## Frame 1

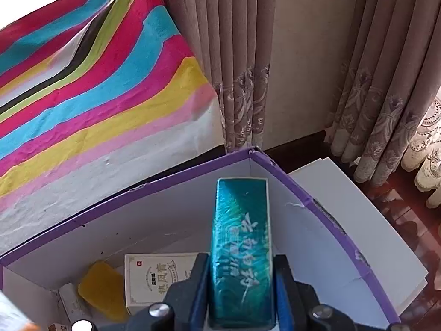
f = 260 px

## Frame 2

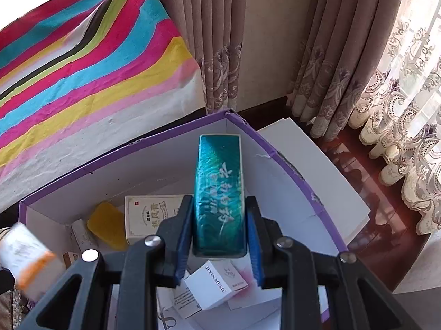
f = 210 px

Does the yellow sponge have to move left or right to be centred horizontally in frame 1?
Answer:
right
